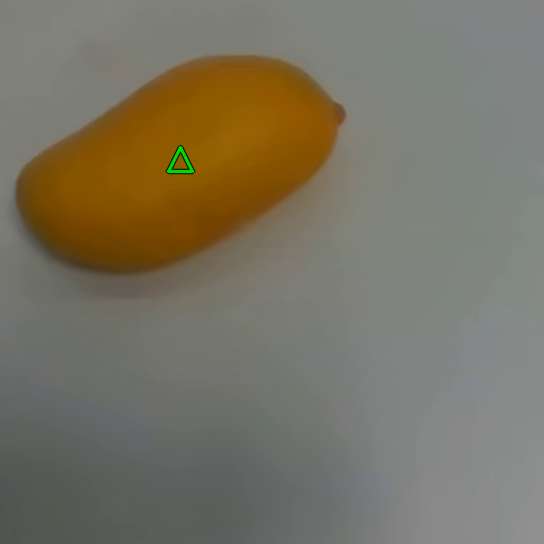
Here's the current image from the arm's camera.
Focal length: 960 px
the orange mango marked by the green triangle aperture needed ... 0.063 m.
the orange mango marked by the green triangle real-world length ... 0.115 m.
